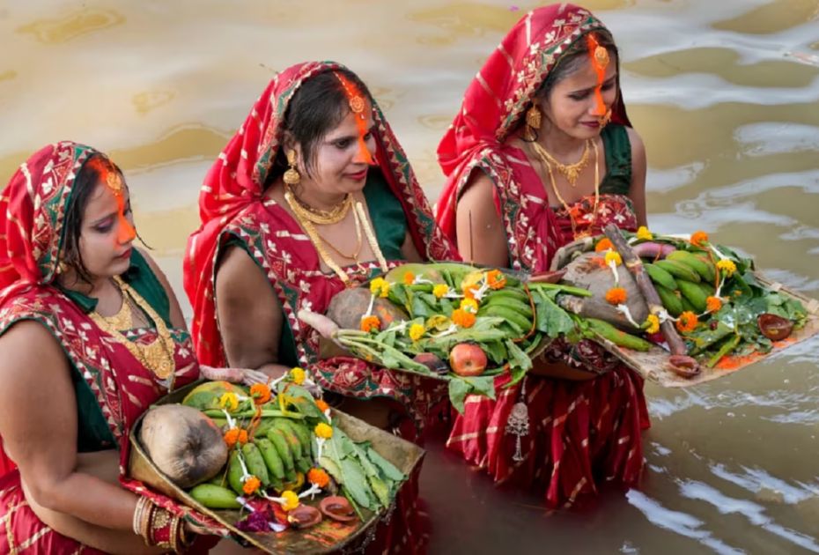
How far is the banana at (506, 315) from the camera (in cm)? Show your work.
Endpoints: (481, 308), (532, 328)
Actual size ~ 17.8 cm
Apparent size = sqrt((532 - 481)**2 + (328 - 308)**2) = 55 px
Focal length ~ 2230 px
Depth = focal length * actual size / apparent size = 2230 * 17.8 / 55 = 721.7 cm
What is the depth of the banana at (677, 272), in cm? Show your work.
Endpoints: (657, 260), (700, 282)
Actual size ~ 16.5 cm
Apparent size = sqrt((700 - 657)**2 + (282 - 260)**2) = 48 px
Depth = focal length * actual size / apparent size = 2230 * 16.5 / 48 = 766.6 cm
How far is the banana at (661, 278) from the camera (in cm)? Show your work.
Endpoints: (645, 268), (677, 285)
Actual size ~ 12.6 cm
Apparent size = sqrt((677 - 645)**2 + (285 - 268)**2) = 36 px
Depth = focal length * actual size / apparent size = 2230 * 12.6 / 36 = 780.5 cm
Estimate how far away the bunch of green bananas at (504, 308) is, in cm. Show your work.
Endpoints: (481, 302), (534, 324)
Actual size ~ 18.8 cm
Apparent size = sqrt((534 - 481)**2 + (324 - 302)**2) = 57 px
Depth = focal length * actual size / apparent size = 2230 * 18.8 / 57 = 735.5 cm
